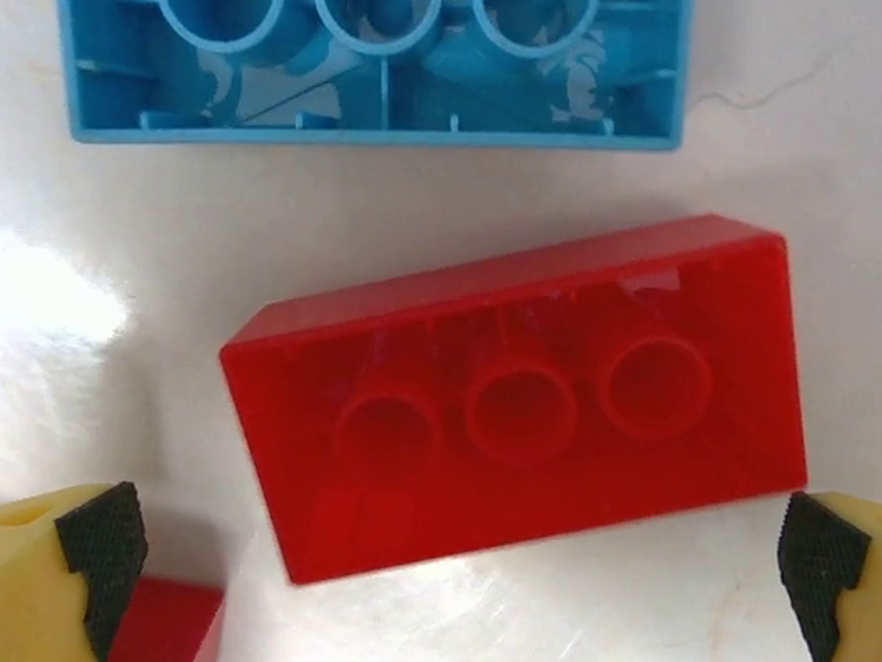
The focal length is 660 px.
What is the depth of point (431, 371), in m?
0.079
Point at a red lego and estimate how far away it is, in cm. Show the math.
Position in the image: (515, 418)
Edge pixels: (250, 450), (796, 344)
Size in pixels = √((796 − 250)² + (450 − 344)²) = 556 px
Actual size ≈ 6.3 cm
Depth = focal length × actual size / size in pixels = 660 × 6.3 / 556 = 7.5 cm
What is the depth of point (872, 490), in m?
0.104
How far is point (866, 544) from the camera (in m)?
0.076
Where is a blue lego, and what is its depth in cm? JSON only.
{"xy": [373, 9], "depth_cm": 8.2}
